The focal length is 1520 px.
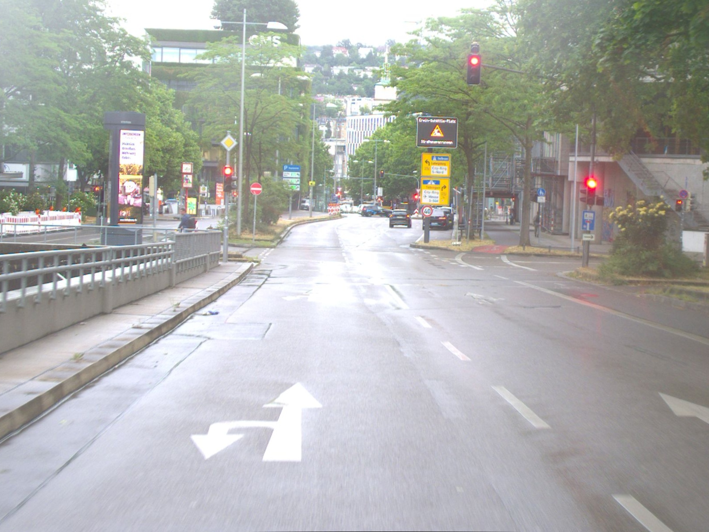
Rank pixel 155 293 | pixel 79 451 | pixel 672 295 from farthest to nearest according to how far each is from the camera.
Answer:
1. pixel 672 295
2. pixel 155 293
3. pixel 79 451

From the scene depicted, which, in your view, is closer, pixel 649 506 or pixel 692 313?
pixel 649 506

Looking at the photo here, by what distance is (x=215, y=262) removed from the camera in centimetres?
4140

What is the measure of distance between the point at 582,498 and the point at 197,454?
2743 mm

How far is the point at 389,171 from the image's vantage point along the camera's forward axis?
3098 inches

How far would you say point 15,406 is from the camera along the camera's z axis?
11.1 m

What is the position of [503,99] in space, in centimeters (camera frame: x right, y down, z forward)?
(667, -741, 6792)

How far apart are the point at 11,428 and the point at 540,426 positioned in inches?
153

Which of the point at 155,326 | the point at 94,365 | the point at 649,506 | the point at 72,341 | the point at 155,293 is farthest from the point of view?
the point at 155,293

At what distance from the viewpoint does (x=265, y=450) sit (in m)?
9.94

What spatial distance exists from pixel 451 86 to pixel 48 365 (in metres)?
58.8

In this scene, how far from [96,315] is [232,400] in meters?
7.98

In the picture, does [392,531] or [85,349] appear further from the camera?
[85,349]

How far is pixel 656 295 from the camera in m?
33.8

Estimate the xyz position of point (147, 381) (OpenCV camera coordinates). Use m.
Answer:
(-1.98, 1.09, 14.53)

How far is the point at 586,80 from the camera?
42.4 meters

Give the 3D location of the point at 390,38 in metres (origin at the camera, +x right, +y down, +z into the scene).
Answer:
(1.84, -11.62, 77.97)

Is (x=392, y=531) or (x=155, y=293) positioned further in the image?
(x=155, y=293)

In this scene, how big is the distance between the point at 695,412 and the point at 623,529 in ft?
17.9

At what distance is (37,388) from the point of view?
40.1ft

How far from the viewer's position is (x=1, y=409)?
10862 mm

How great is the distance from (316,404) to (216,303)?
49.8 feet

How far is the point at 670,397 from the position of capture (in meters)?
13.6
